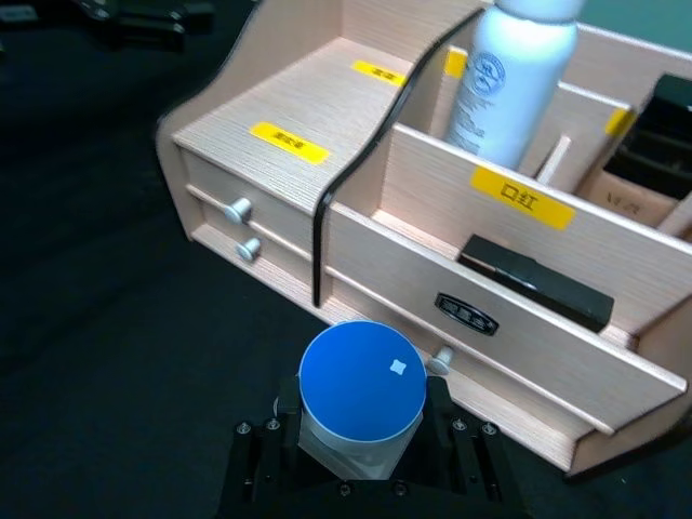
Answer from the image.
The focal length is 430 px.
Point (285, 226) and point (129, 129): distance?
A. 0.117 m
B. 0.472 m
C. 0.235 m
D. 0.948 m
C
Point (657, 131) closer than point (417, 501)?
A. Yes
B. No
B
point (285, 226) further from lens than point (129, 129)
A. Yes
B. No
B
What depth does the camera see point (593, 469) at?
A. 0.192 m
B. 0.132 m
A
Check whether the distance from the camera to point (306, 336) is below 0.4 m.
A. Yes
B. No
A
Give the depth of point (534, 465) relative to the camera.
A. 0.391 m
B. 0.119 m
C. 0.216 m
C
